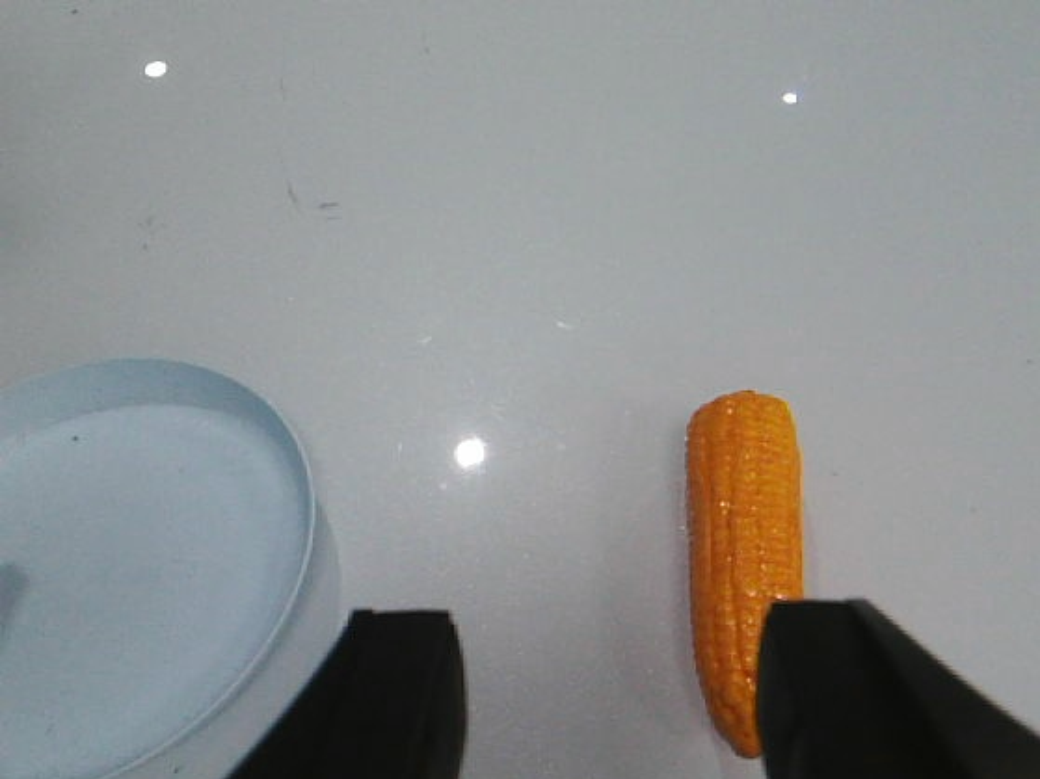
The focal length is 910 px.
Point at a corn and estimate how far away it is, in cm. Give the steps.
Location: (741, 441)
Edges: (741, 393), (751, 757)
Apparent size = sqrt((751 - 741)^2 + (757 - 393)^2) = 364 px
Real size: about 13.3 cm
Distance from the camera = focal length * real size / apparent size = 910 * 13.3 / 364 = 33.2 cm
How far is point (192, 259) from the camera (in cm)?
45.9
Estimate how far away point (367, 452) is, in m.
0.40
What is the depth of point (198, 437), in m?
0.40
